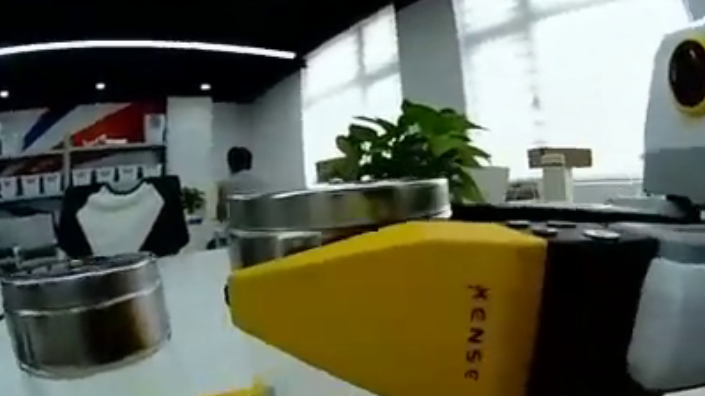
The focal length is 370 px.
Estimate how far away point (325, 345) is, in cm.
5.0
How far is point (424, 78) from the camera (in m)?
2.807
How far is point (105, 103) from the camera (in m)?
4.065
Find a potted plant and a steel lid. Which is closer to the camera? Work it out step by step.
Potted plant: at (426, 144), depth ≈ 82.5 cm
Steel lid: at (363, 204), depth ≈ 6.7 cm
Depths: 6.7 < 82.5
Closer: steel lid
